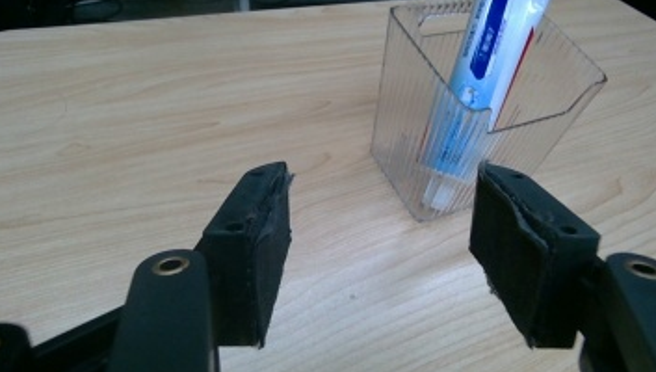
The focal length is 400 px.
the surface at [354, 318] or the surface at [341, 196] nearer to camera
the surface at [354, 318]
How far away does the surface at [4, 225] sit from the point where this was shot? Report lengths in cm. Round it.
25 cm
What depth does the camera see the surface at [530, 75] at? Report lengths in cm. Round it.
28 cm
Can you tell if the surface at [322, 64] is closer to the camera than the surface at [567, 367]? Yes or no?
no
Range to the surface at [95, 140]? Report lengths in cm. Round it.
30 cm
